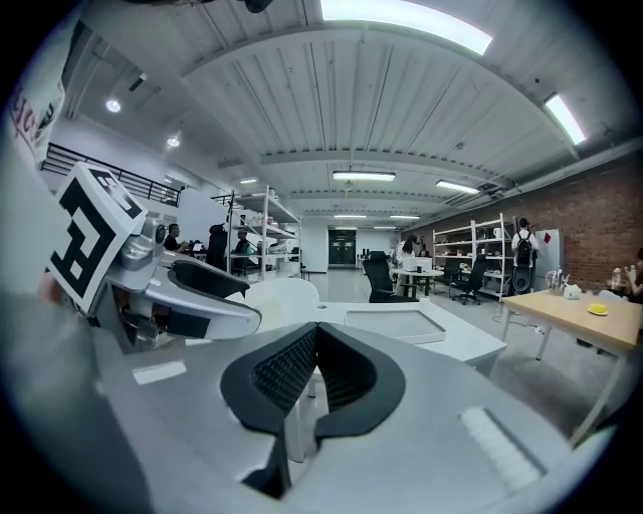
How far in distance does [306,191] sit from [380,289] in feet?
11.208

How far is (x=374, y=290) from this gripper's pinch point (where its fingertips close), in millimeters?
1868

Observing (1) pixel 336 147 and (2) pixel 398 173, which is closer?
(1) pixel 336 147

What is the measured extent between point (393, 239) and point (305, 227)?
304.6cm

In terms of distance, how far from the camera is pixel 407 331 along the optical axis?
0.482 meters

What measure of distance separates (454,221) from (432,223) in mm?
780

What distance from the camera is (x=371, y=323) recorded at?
56.8cm

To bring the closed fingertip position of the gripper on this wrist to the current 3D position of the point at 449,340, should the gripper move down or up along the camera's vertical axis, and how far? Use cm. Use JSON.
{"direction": "down", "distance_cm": 25.1}

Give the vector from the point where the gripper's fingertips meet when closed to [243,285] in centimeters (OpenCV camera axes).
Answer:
(-9.5, -1.2, 7.5)

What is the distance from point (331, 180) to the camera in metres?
3.405

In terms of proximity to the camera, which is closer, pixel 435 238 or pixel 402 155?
pixel 402 155

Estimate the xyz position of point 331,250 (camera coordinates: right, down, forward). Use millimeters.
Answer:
(289, -127, 4967)

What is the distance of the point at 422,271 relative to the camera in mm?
2287

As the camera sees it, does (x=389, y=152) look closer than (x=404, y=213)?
Yes

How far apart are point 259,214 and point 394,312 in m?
1.886

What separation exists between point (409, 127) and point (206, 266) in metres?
2.653

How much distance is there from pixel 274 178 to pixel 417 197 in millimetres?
3945

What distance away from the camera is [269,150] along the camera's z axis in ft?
7.342

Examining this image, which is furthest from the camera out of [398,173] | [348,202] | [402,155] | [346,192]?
[348,202]

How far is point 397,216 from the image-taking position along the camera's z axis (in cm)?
448.7

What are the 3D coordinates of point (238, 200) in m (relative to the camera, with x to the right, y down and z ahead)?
(-1.176, -0.762, 1.917)

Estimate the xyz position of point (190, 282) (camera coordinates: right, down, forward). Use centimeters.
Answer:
(-14.9, 3.2, 13.8)

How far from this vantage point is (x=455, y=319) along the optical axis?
53.9cm

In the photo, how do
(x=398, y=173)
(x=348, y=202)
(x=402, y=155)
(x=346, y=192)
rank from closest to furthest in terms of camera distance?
1. (x=402, y=155)
2. (x=398, y=173)
3. (x=346, y=192)
4. (x=348, y=202)

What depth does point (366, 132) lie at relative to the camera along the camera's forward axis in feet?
5.937

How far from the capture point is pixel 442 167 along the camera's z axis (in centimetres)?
209.7

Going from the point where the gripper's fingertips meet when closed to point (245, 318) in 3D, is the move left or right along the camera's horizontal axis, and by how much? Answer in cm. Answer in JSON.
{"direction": "left", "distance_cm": 6.2}
